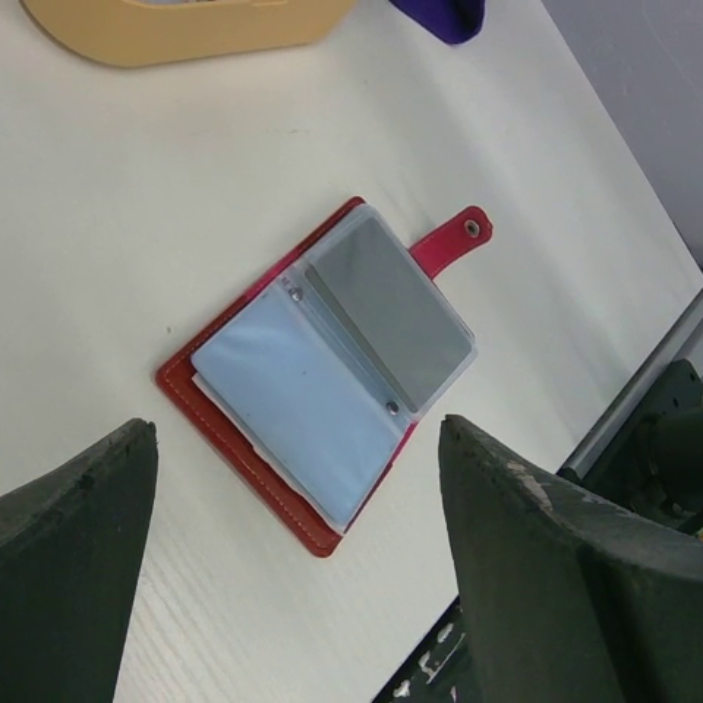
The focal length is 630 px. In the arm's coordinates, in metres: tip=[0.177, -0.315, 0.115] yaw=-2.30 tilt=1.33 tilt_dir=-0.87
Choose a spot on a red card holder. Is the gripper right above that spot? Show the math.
Red card holder: pixel (465, 233)
Going straight down, the gripper lands at: (150, 502)
Error right in the picture ≈ 0.147 m
Error up in the picture ≈ 0.150 m
Picture right, in the arm's axes = (cos(yaw), sin(yaw)) = (cos(-2.30), sin(-2.30)) = (-0.666, -0.746)
Picture up, in the arm's axes = (-sin(yaw), cos(yaw)) = (0.746, -0.666)
Move = error right × picture right + error up × picture up = 0.147 × (-0.666, -0.746) + 0.150 × (0.746, -0.666) = (0.014, -0.210) m
New position = tip + move = (0.177, -0.315) + (0.014, -0.210) = (0.191, -0.525) m
Length of the move = √(0.014² + (-0.210)²) = 0.210 m
Lined up (within 0.02 m)? 0.210 ≥ 0.02, so no
